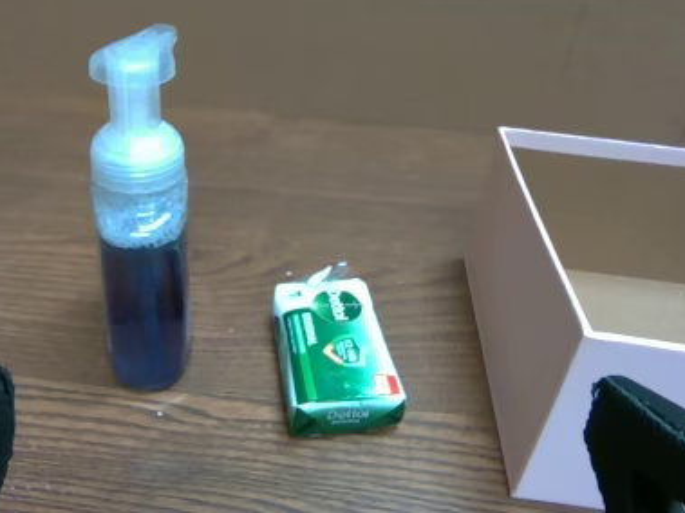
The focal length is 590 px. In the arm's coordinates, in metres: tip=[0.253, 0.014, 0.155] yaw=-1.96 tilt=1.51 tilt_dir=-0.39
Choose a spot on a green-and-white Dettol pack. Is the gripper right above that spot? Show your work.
Green-and-white Dettol pack: pixel (342, 380)
Where the gripper would land: below the image
Error right in the image ≈ 0.032 m
Error up in the image ≈ 0.134 m
Image right, in the arm's axes = (cos(yaw), sin(yaw)) = (cos(-1.96), sin(-1.96)) = (-0.379, -0.925)
Image up, in the arm's axes = (-sin(yaw), cos(yaw)) = (0.925, -0.379)
Move = error right × image right + error up × image up = 0.032 × (-0.379, -0.925) + 0.134 × (0.925, -0.379) = (0.112, -0.080) m
Target = tip + move = (0.253, 0.014) + (0.112, -0.080) = (0.365, -0.066) m
Length of the move = √(0.112² + (-0.080)²) = 0.138 m
Lined up (within 0.02 m)? 0.138 ≥ 0.02, so no
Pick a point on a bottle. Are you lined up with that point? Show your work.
Bottle: pixel (136, 145)
Where the gripper would land: below the image
Error right in the image ≈ -0.071 m
Error up in the image ≈ 0.164 m
Image right, in the arm's axes = (cos(yaw), sin(yaw)) = (cos(-1.96), sin(-1.96)) = (-0.379, -0.925)
Image up, in the arm's axes = (-sin(yaw), cos(yaw)) = (0.925, -0.379)
Move = error right × image right + error up × image up = -0.071 × (-0.379, -0.925) + 0.164 × (0.925, -0.379) = (0.179, 0.004) m
Target = tip + move = (0.253, 0.014) + (0.179, 0.004) = (0.432, 0.018) m
Length of the move = √(0.179² + 0.004²) = 0.179 m
Lined up (within 0.02 m)? 0.179 ≥ 0.02, so no
